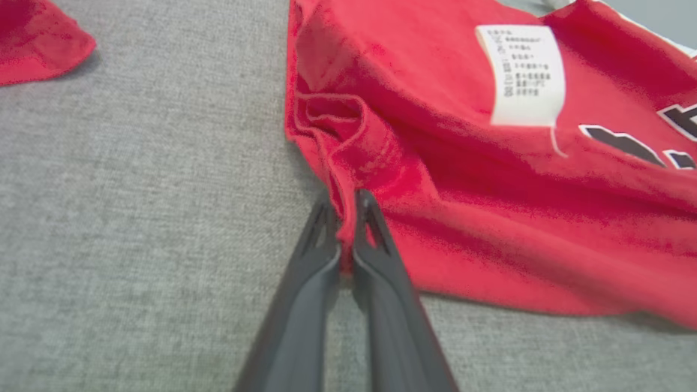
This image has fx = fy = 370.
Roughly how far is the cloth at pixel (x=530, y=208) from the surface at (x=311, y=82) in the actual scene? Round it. 9 centimetres
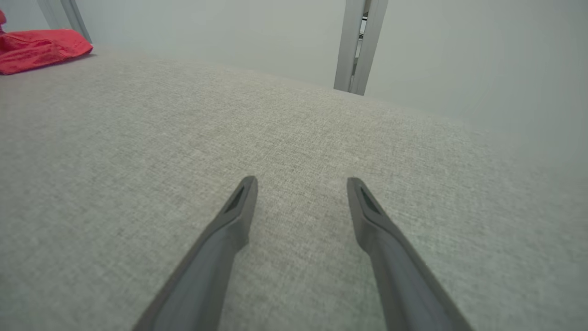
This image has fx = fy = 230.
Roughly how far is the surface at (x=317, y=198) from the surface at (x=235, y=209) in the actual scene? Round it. 4 centimetres
